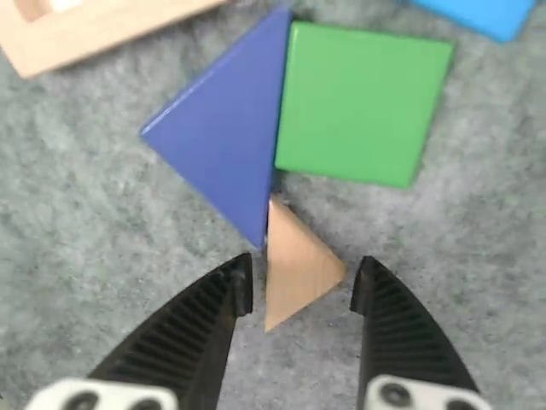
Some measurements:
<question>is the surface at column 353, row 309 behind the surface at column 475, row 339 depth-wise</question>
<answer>no</answer>
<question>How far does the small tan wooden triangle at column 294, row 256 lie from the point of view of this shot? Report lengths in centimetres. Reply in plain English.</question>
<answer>From the lens, the small tan wooden triangle at column 294, row 256 is about 11.3 centimetres away.</answer>
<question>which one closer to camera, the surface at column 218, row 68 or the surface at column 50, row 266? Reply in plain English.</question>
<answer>Comparing the surface at column 218, row 68 with the surface at column 50, row 266, the nearer to the camera is the surface at column 218, row 68.</answer>
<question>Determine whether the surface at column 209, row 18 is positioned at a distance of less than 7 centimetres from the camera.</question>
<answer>no</answer>
